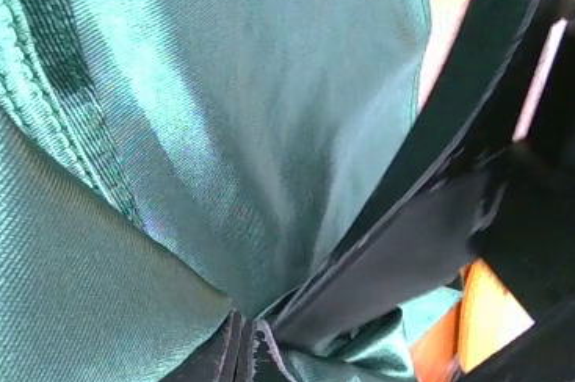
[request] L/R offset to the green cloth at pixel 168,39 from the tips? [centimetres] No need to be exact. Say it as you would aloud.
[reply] Left by one centimetre.
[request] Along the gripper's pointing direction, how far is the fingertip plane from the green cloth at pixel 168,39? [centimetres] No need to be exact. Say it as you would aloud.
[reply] Two centimetres.
